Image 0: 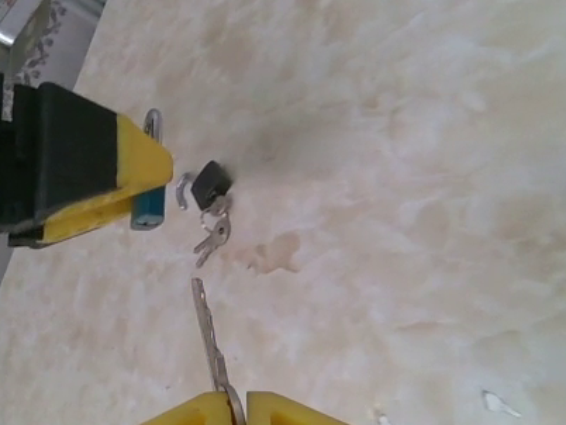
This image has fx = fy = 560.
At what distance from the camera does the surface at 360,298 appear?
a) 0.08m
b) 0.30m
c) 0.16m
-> b
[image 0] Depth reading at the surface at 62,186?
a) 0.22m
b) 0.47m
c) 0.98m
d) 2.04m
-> a
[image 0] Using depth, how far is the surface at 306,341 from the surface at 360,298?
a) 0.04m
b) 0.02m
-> a
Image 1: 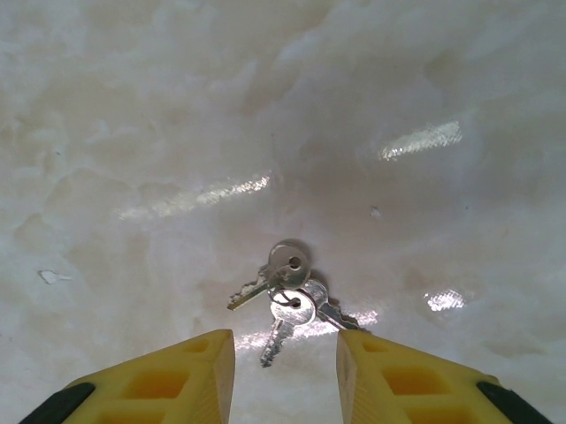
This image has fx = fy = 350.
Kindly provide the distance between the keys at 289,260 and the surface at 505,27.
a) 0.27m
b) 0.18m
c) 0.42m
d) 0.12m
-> d
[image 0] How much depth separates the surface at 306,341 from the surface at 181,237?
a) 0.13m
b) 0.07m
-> a
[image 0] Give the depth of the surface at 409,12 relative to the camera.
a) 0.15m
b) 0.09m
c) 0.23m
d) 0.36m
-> d
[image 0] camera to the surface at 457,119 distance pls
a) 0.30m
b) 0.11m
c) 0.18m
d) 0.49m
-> a
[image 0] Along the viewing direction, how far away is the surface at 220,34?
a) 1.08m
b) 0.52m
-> b
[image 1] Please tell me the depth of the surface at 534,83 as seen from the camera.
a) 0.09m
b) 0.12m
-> b
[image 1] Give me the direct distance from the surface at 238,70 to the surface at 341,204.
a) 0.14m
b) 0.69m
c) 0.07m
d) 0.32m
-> c
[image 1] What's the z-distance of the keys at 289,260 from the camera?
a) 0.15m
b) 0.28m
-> a
